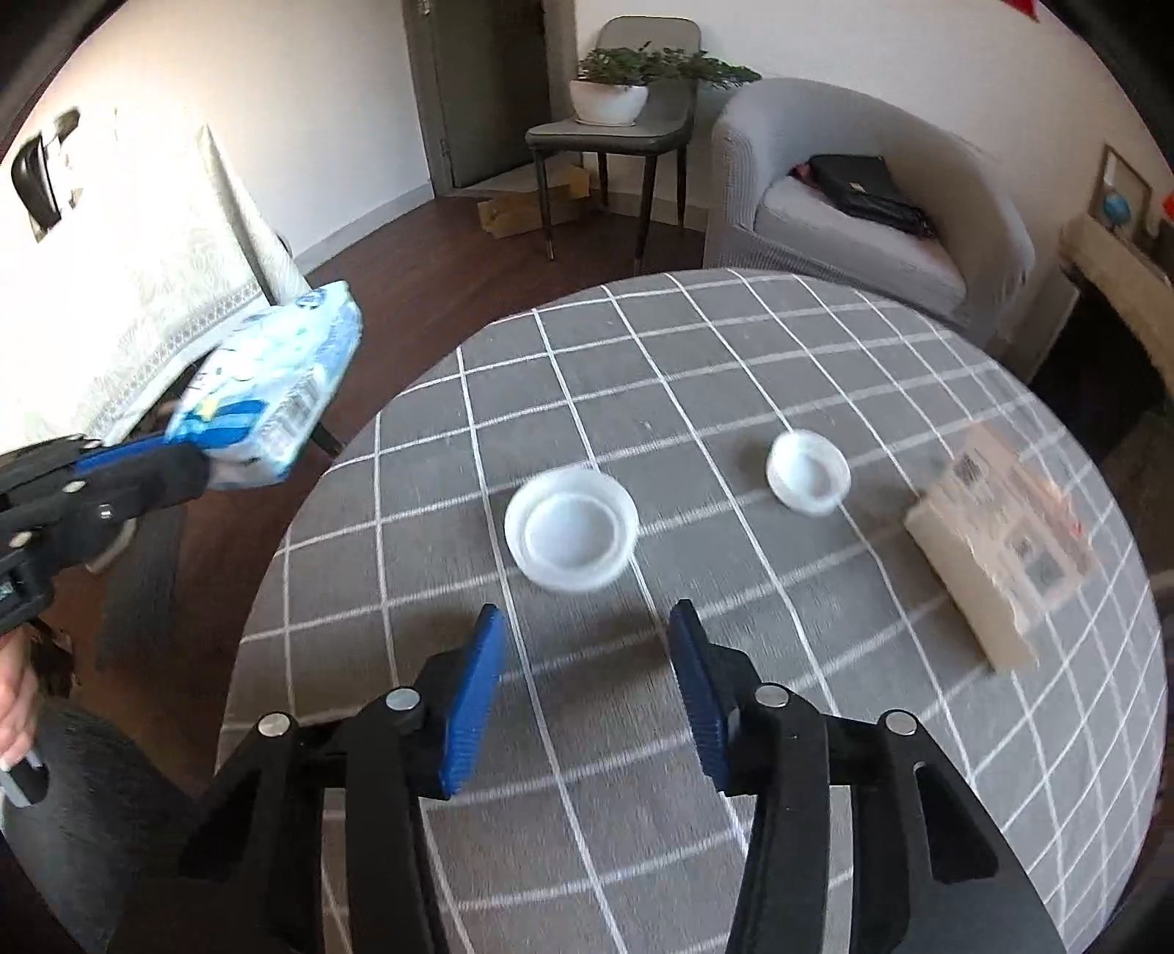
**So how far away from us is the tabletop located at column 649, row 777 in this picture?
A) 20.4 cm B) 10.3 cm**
B

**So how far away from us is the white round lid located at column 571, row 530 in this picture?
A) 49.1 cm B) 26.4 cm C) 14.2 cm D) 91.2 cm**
C

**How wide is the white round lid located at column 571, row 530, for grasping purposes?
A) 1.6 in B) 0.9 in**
A

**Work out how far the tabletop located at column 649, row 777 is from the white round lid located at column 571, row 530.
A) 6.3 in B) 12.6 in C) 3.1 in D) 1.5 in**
C

